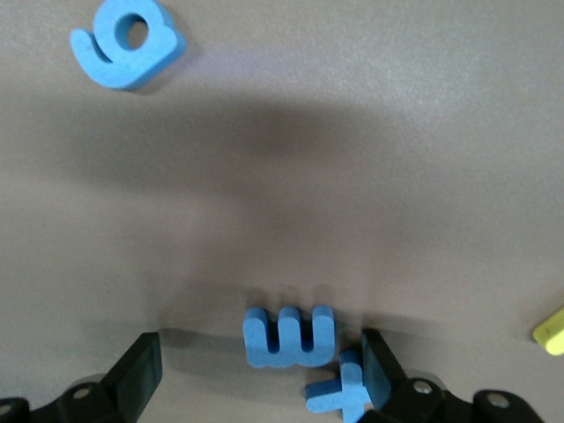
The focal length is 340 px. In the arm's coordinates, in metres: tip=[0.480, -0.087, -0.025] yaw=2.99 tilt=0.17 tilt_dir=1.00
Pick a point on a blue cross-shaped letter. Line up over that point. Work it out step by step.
Blue cross-shaped letter: pixel (339, 391)
Where the gripper would land: (261, 337)
Offset right in the picture ≈ 0.036 m
Offset up in the picture ≈ -0.009 m
Picture right, in the arm's axes = (cos(yaw), sin(yaw)) = (cos(2.99), sin(2.99)) = (-0.989, 0.151)
Picture up, in the arm's axes = (-sin(yaw), cos(yaw)) = (-0.151, -0.989)
Move = offset right × picture right + offset up × picture up = 0.036 × (-0.989, 0.151) + (-0.009) × (-0.151, -0.989) = (-0.034, 0.014) m
Goal = tip + move = (0.480, -0.087) + (-0.034, 0.014) = (0.446, -0.073) m
Distance to move = √((-0.034)² + 0.014²) = 0.037 m
Lined up to begin with (within 0.02 m)? 0.037 ≥ 0.02, so no
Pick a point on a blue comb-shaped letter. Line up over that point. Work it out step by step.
Blue comb-shaped letter: pixel (290, 337)
Where the gripper would land: (261, 337)
Offset right in the picture ≈ 0.015 m
Offset up in the picture ≈ 0.020 m
Picture right, in the arm's axes = (cos(yaw), sin(yaw)) = (cos(2.99), sin(2.99)) = (-0.989, 0.151)
Picture up, in the arm's axes = (-sin(yaw), cos(yaw)) = (-0.151, -0.989)
Move = offset right × picture right + offset up × picture up = 0.015 × (-0.989, 0.151) + 0.020 × (-0.151, -0.989) = (-0.018, -0.018) m
Goal = tip + move = (0.480, -0.087) + (-0.018, -0.018) = (0.462, -0.105) m
Distance to move = √((-0.018)² + (-0.018)²) = 0.025 m
Lined up to begin with (within 0.02 m)? 0.025 ≥ 0.02, so no
